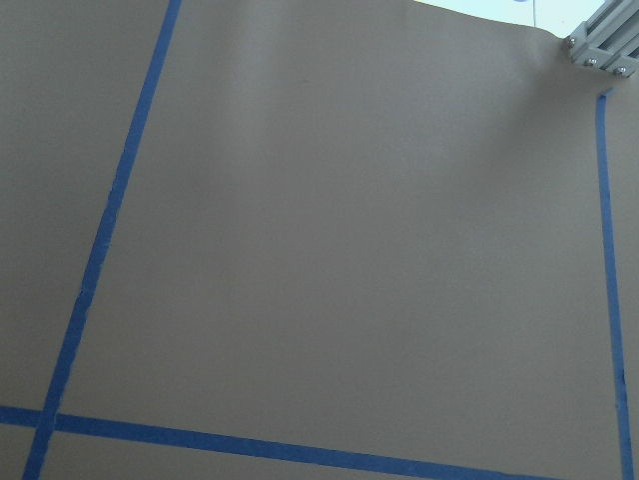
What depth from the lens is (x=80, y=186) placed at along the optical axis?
0.328m

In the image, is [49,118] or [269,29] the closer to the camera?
[49,118]

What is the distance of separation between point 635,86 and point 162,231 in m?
0.467

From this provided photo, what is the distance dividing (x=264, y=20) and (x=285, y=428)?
1.075 ft

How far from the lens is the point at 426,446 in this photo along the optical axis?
1.037ft

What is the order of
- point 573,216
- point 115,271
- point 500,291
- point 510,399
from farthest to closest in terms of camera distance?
point 573,216 > point 500,291 > point 510,399 > point 115,271

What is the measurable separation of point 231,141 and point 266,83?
0.202 feet

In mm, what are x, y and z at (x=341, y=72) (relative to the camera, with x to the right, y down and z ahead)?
(19, -146, 398)

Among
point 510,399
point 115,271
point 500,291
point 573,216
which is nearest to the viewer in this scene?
point 115,271

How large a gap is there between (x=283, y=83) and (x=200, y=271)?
17.1 cm

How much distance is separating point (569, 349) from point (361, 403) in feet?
0.561

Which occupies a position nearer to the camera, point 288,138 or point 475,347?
point 475,347

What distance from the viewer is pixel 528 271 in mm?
373

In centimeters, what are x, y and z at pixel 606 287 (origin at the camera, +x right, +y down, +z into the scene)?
(23.6, 3.7, 38.2)

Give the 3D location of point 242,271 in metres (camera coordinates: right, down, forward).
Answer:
(-0.055, 0.020, 0.330)

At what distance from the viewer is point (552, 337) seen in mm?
358

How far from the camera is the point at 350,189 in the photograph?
1.201ft

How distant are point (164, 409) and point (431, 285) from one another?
207 mm

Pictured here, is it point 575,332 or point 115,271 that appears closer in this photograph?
point 115,271

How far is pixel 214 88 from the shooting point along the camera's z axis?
1.217 feet

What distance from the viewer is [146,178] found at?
33.9cm

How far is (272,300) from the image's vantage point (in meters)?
0.328

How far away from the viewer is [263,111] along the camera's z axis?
0.373m
